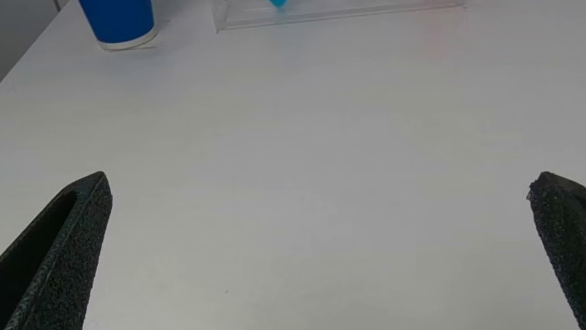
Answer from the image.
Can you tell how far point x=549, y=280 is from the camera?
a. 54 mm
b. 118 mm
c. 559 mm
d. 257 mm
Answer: d.
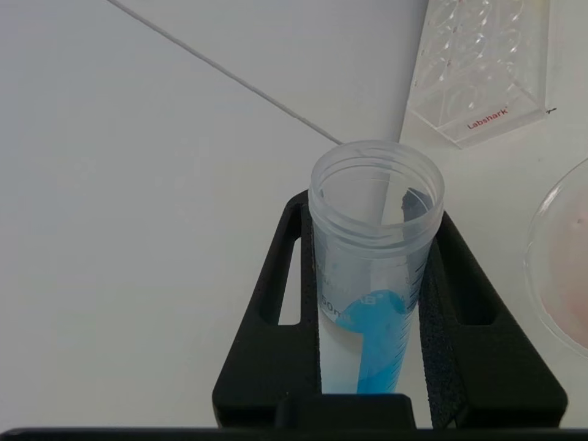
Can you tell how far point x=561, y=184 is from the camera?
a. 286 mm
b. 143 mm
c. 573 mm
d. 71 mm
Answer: b.
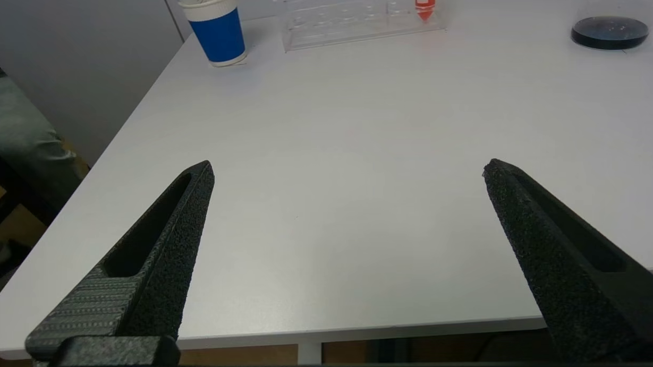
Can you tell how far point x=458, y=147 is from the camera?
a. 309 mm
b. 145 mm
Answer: a.
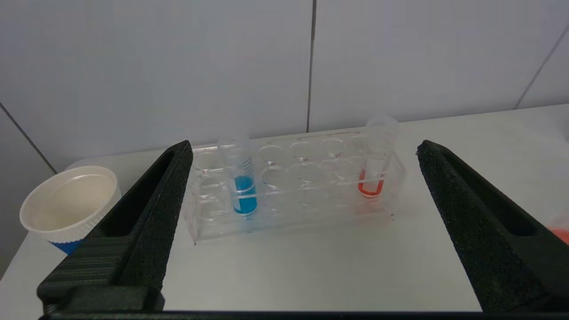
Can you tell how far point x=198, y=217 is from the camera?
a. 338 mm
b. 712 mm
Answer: a.
